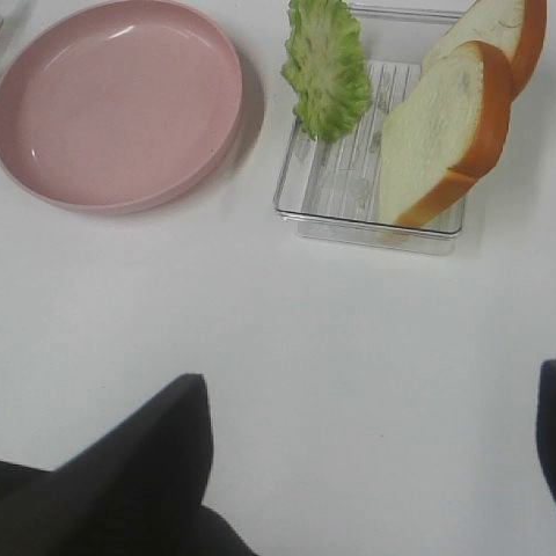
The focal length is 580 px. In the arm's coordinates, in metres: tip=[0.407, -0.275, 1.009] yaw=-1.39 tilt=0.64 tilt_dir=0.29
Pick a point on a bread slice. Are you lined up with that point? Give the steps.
Bread slice: at (446, 133)
Spot straight below the gripper: (386, 412)
Error right in the image ≈ 0.039 m
Error up in the image ≈ 0.164 m
Image right, in the arm's axes = (cos(yaw), sin(yaw)) = (cos(-1.39), sin(-1.39)) = (0.180, -0.984)
Image up, in the arm's axes = (-sin(yaw), cos(yaw)) = (0.984, 0.180)
Move = error right · image right + error up · image up = 0.039 · (0.180, -0.984) + 0.164 · (0.984, 0.180) = (0.168, -0.009) m
Goal = tip + move = (0.407, -0.275) + (0.168, -0.009) = (0.575, -0.284) m
Length of the move = √(0.168² + (-0.009)²) = 0.168 m
Lined up (within 0.02 m)? 0.168 ≥ 0.02, so no
